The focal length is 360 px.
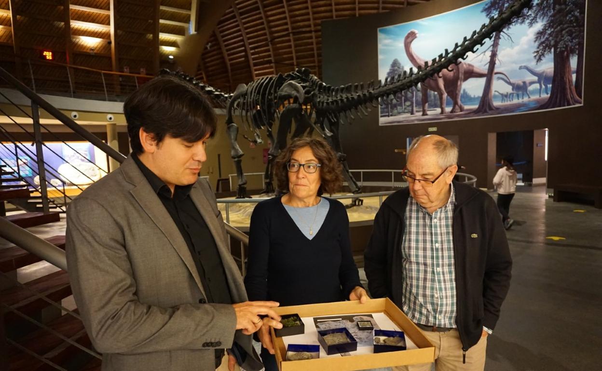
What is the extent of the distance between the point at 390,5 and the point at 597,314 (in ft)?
52.5

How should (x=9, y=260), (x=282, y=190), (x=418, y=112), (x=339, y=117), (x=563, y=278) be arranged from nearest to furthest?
(x=282, y=190) → (x=9, y=260) → (x=563, y=278) → (x=339, y=117) → (x=418, y=112)

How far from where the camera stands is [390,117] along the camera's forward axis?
1472 centimetres

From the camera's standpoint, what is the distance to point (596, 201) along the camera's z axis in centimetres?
932

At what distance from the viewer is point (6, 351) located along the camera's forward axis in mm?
1192

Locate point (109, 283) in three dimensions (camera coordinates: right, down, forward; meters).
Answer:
(-0.52, 0.27, 0.99)

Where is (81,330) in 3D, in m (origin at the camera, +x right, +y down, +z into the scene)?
(-1.47, 0.97, 2.45)

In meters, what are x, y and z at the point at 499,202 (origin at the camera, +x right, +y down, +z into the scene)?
(3.99, 0.34, 7.31)

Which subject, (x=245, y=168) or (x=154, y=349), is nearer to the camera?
(x=154, y=349)

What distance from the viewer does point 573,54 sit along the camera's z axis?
35.5 ft

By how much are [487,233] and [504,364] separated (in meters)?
1.76

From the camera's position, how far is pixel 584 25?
1045 cm

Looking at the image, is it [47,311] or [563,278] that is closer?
[47,311]

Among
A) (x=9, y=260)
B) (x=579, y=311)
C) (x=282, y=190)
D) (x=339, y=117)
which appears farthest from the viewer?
(x=339, y=117)

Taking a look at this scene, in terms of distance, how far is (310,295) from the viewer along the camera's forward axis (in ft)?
5.76

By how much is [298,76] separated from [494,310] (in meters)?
5.78

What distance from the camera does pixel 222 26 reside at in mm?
19719

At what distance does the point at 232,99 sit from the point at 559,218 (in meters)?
7.64

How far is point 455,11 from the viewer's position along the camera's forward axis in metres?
12.8

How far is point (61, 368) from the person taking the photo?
1727 millimetres

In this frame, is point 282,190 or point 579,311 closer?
point 282,190

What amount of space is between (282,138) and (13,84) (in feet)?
13.9

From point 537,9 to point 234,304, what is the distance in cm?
1411
